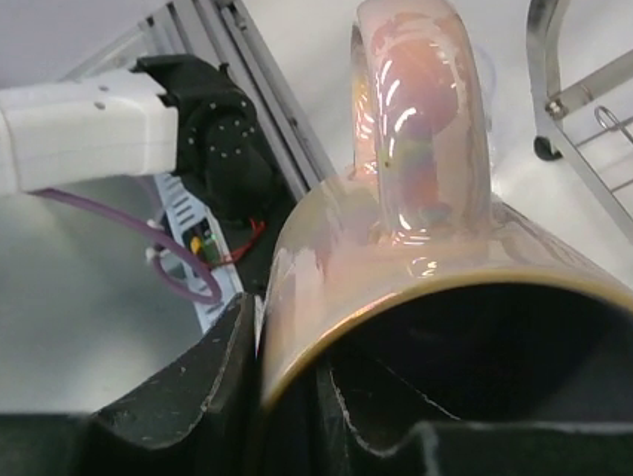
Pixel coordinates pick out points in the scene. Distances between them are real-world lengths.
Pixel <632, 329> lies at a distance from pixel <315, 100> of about 0.45 m.
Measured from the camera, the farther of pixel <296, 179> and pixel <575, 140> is pixel <296, 179>.
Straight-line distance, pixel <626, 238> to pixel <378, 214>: 0.33 m.
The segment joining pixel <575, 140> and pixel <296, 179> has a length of 0.22 m.
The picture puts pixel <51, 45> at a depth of 0.65 m.
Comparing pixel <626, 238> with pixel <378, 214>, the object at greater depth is pixel <626, 238>.
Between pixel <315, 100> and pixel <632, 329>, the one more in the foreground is pixel <632, 329>.
